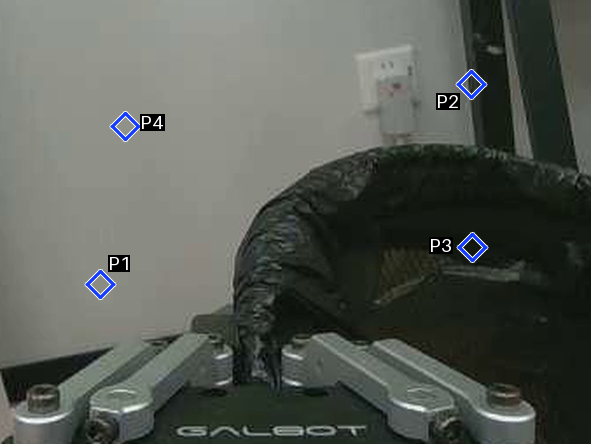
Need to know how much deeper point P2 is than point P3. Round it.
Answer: Something like 63 centimeters.
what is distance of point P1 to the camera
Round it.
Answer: Looks like 105 centimeters.
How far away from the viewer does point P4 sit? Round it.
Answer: About 98 centimeters.
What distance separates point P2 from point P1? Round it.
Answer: Around 61 centimeters, point to point.
